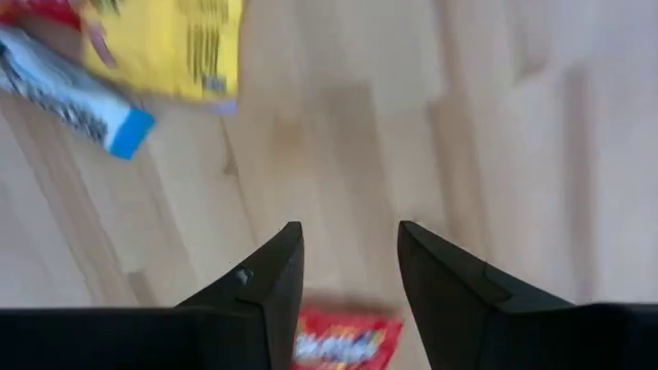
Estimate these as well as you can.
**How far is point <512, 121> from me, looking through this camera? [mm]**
201 millimetres

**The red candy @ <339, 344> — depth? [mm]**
219 millimetres

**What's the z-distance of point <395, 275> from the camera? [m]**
0.223 metres

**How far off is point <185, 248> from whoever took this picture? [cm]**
21.2 centimetres

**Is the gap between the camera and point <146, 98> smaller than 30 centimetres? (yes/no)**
yes

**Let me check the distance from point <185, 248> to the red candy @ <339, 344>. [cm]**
11.8 centimetres

